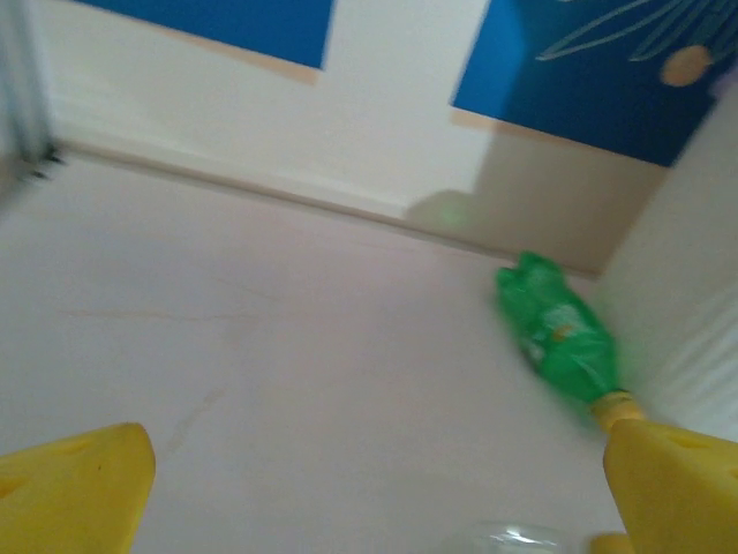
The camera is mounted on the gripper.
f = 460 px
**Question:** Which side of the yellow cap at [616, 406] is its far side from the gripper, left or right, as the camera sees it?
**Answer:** right

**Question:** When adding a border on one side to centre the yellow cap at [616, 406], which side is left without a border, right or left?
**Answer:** left

